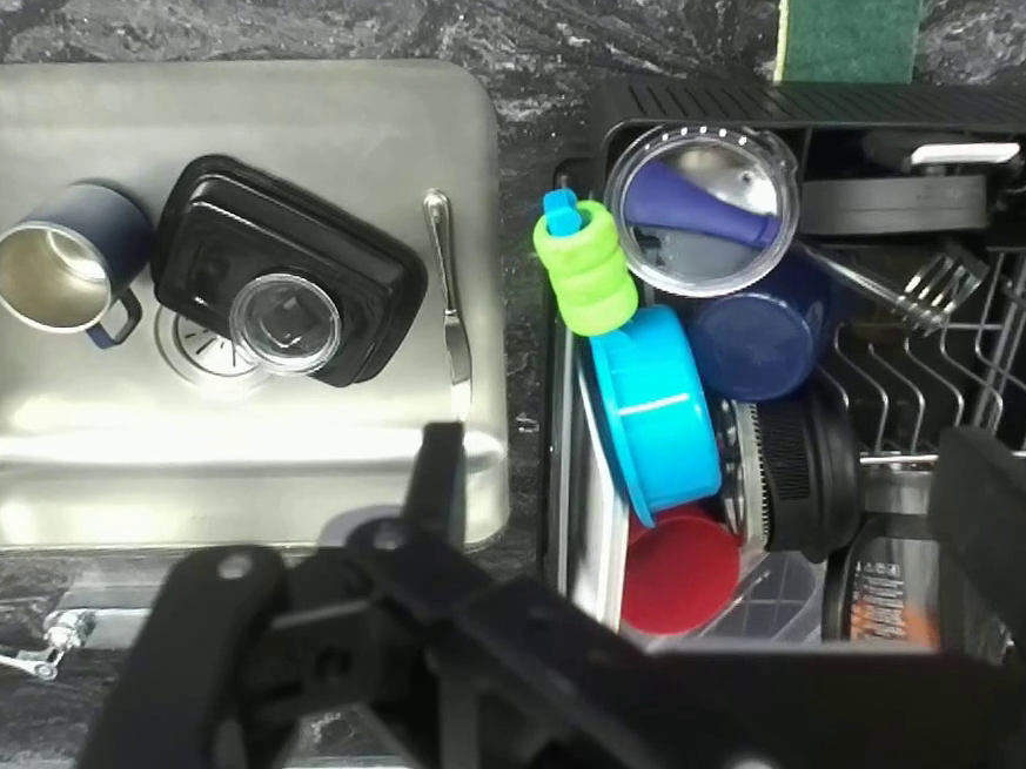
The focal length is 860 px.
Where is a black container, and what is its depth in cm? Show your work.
Location: (300, 265)
Endpoints: (162, 216), (408, 328)
Span in the image = sqrt((408 - 162)^2 + (328 - 216)^2) = 270 px
Real span ≈ 21.5 cm
Depth = focal length * real span / span in the image = 860 * 21.5 / 270 = 68.5 cm
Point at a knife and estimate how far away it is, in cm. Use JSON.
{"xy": [451, 299], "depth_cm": 75.7}
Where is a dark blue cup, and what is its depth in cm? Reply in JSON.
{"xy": [750, 339], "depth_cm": 41.5}
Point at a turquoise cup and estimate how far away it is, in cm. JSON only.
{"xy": [663, 417], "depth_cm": 40.0}
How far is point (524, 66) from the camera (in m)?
0.534
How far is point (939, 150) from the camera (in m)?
0.368
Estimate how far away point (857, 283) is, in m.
0.400
